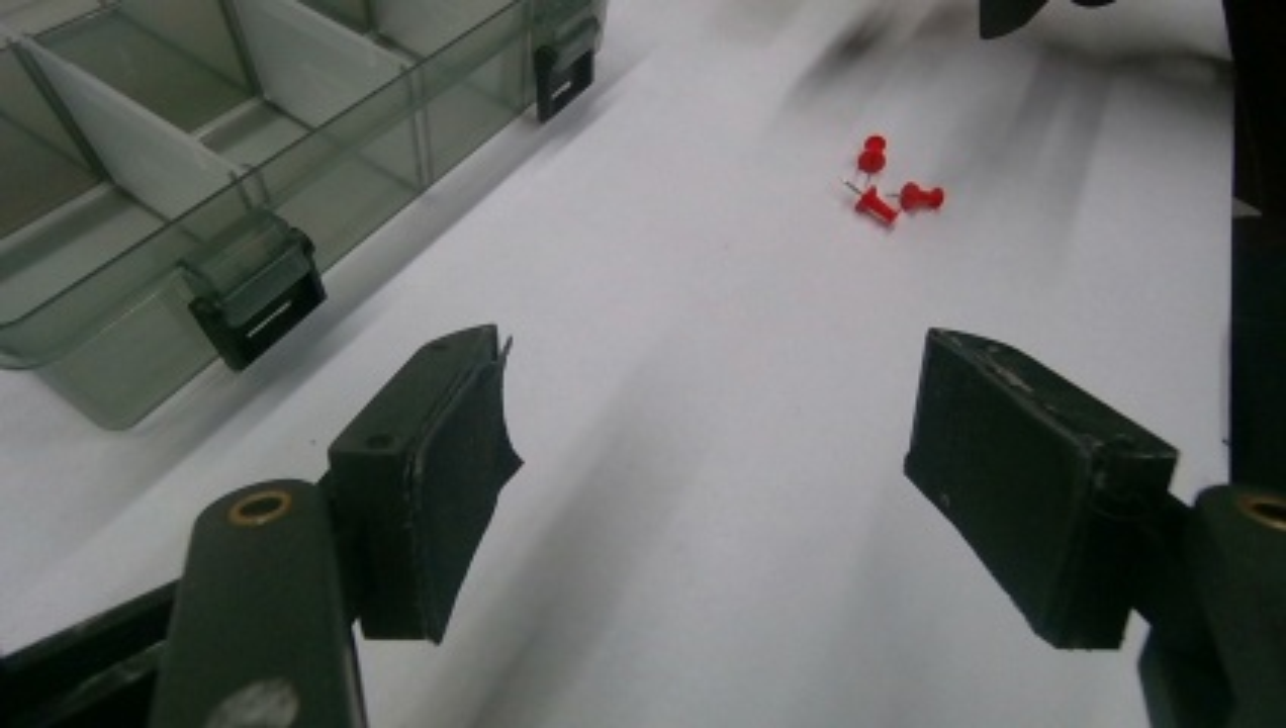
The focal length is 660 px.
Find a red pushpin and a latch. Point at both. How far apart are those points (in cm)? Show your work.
Red pushpin: pixel (917, 198), depth ~ 22.2 cm
Latch: pixel (256, 280), depth ~ 13.5 cm
Gap in the image plane ~ 17.7 cm
Depth gap = 22.2 - 13.5 = 8.7 cm
Distance = sqrt(gap in the image plane**2 + depth gap**2) = sqrt(17.7**2 + 8.7**2) = 19.7 cm
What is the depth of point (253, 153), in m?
0.19
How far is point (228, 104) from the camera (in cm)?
19.3
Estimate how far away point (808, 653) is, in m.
0.14
